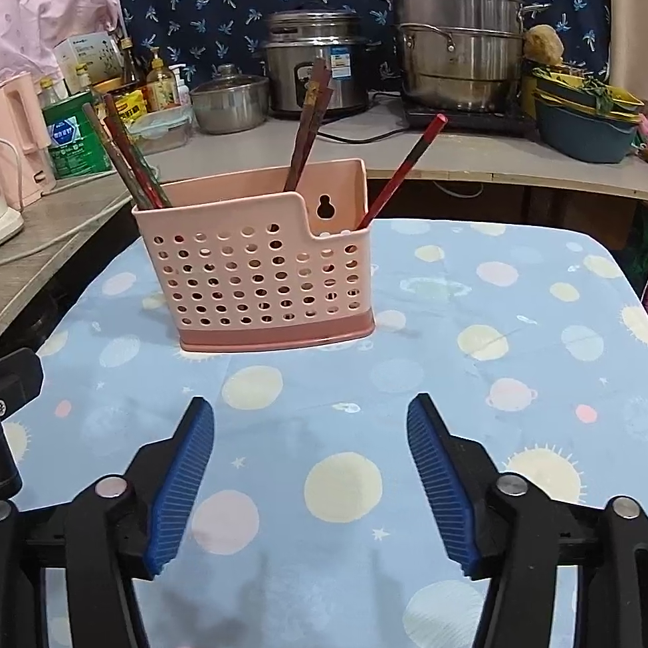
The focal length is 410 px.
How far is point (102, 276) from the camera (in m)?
0.51
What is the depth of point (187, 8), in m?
0.95
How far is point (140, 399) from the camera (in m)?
0.34
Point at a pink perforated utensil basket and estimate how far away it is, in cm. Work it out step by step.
Position in the image: (250, 269)
Opposite edges: (156, 272), (369, 247)
Span in the image = sqrt((369 - 156)^2 + (272 - 247)^2) = 214 px
True span: about 17.7 cm
Distance = focal length * true span / span in the image = 410 * 17.7 / 214 = 33.9 cm
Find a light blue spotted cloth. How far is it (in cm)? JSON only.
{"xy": [313, 596], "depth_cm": 20.0}
